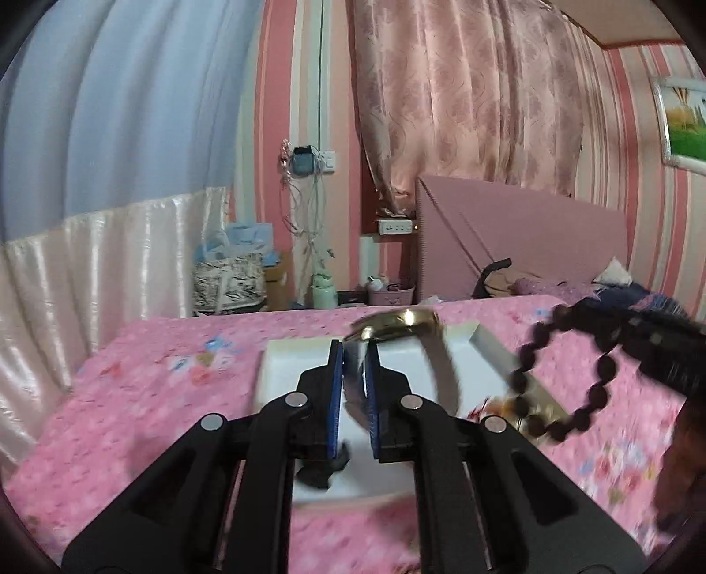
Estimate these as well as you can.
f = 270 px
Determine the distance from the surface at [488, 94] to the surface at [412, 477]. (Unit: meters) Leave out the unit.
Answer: 1.426
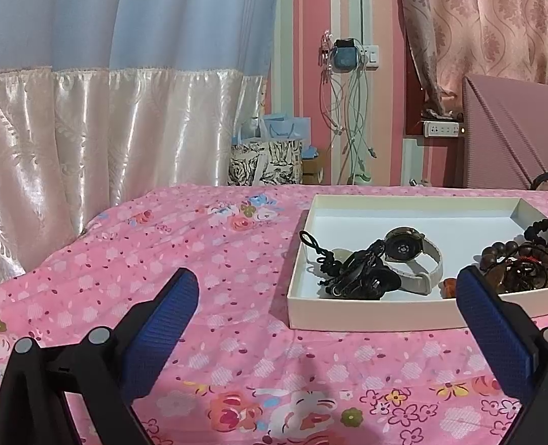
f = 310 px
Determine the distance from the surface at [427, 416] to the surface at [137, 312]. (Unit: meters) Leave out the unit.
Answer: 0.175
